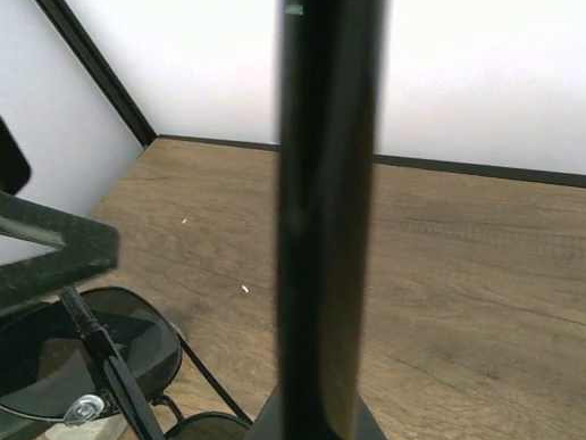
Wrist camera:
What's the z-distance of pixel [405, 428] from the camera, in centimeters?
38.2 centimeters
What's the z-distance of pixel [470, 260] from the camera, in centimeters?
47.0 centimeters
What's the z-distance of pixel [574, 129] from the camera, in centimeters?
47.9 centimeters
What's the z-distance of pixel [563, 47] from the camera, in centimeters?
42.0 centimeters
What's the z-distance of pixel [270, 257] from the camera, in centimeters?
56.9 centimeters
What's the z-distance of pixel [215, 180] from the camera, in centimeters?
71.8 centimeters
